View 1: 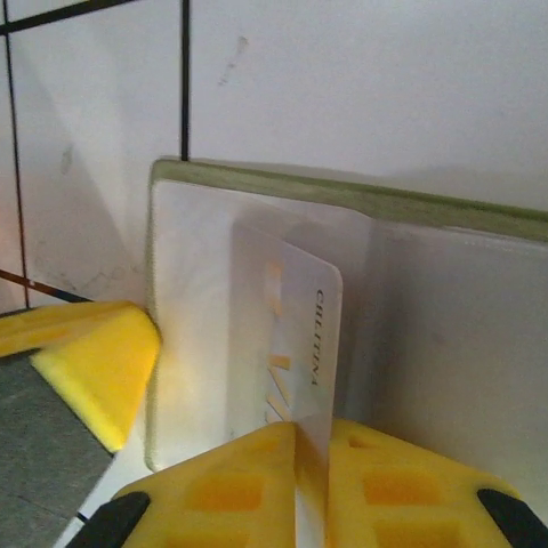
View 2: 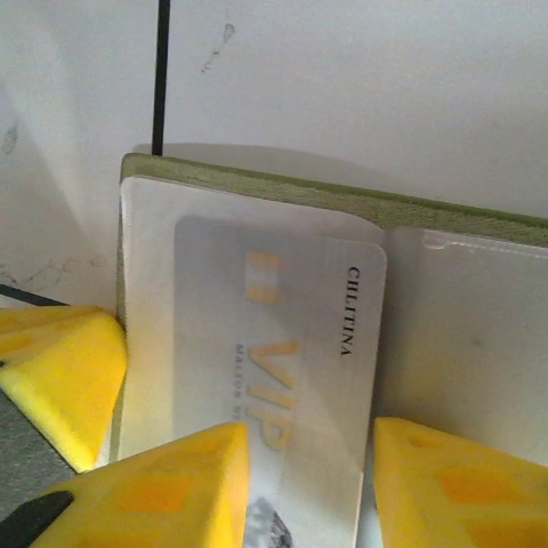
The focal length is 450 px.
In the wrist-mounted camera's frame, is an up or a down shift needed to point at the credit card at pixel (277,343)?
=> Up
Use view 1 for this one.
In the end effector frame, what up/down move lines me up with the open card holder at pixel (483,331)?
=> Up 2.5 cm
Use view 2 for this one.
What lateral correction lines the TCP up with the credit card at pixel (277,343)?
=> Left 0.7 cm
